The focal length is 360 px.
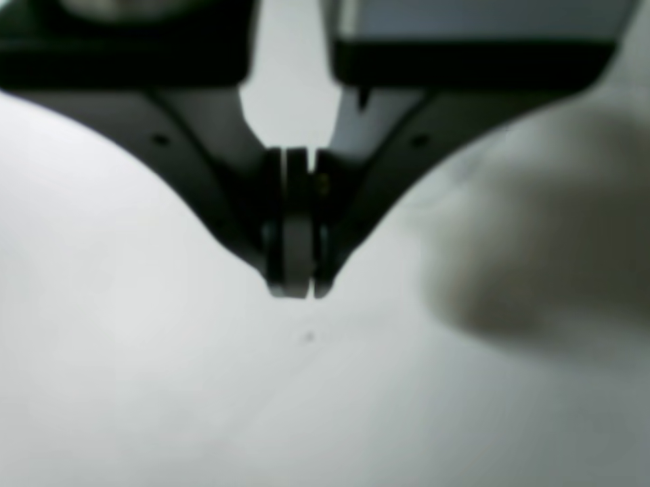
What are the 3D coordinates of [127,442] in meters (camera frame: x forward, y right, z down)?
(0.222, -0.125, 0.127)

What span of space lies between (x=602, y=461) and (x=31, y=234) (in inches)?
13.79

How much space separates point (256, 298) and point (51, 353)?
139 millimetres

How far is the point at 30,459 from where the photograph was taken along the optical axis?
0.737ft

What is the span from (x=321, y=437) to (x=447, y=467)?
0.069 meters

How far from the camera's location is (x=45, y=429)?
8.75 inches

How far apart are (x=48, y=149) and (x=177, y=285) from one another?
113mm

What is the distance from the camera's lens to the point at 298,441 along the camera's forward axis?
215 mm

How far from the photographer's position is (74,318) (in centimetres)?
21.7

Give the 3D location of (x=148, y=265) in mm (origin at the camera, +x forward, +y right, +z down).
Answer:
(214, -108, 14)

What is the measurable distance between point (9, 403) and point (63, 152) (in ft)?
0.550

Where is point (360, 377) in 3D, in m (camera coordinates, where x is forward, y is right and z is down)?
(0.209, 0.020, 0.077)

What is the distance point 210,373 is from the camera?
0.218 meters

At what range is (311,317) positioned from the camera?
0.207 m

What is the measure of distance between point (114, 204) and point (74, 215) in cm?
2.7

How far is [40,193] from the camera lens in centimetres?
21.0

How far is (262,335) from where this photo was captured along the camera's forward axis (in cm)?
21.3

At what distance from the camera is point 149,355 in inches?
8.63
